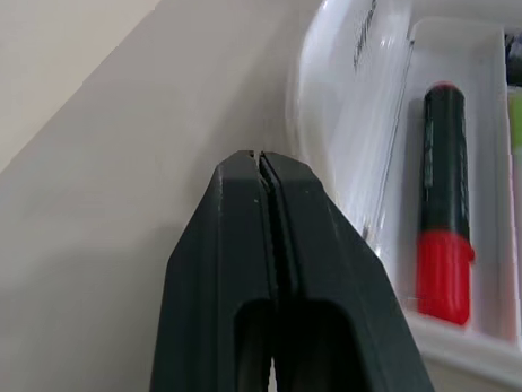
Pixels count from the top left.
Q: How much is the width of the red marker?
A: 1.6 centimetres
